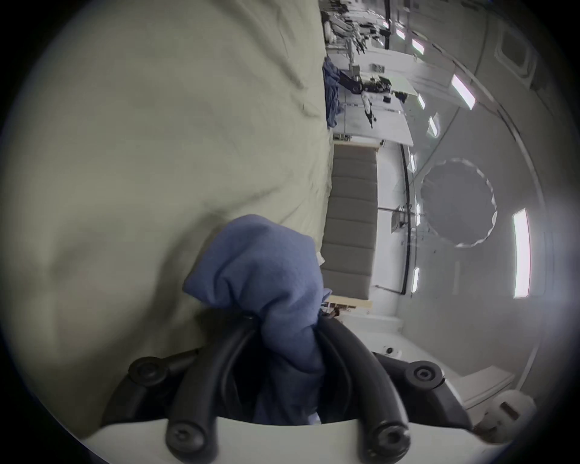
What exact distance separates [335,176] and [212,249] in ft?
3.982

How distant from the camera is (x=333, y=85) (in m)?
0.505

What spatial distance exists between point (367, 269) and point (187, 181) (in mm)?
1090

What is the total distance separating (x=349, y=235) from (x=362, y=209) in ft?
0.658

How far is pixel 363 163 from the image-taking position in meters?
1.141

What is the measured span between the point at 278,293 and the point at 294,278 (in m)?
0.011

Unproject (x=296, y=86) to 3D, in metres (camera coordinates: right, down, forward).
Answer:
(0.009, -0.195, 0.174)

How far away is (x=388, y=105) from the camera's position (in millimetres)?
2523

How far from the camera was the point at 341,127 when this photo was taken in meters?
2.576

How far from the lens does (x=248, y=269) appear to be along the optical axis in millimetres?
85

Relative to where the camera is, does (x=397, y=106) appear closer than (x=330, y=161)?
No

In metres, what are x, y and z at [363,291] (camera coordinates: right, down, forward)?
(0.453, 0.359, 0.959)

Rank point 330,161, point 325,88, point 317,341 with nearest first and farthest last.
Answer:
1. point 317,341
2. point 325,88
3. point 330,161

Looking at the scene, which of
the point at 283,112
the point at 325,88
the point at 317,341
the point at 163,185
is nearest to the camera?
the point at 163,185

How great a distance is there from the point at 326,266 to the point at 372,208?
495mm

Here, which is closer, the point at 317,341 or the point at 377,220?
the point at 317,341

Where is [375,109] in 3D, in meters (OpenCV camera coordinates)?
(1.697, -2.456, 2.547)

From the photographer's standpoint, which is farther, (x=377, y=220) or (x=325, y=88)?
(x=377, y=220)

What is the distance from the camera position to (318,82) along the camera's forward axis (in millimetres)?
339

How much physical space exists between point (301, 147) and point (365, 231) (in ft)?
3.028

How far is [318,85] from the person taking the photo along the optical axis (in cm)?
34.6

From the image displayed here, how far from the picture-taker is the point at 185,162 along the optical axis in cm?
6.0

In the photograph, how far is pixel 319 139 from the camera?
428mm
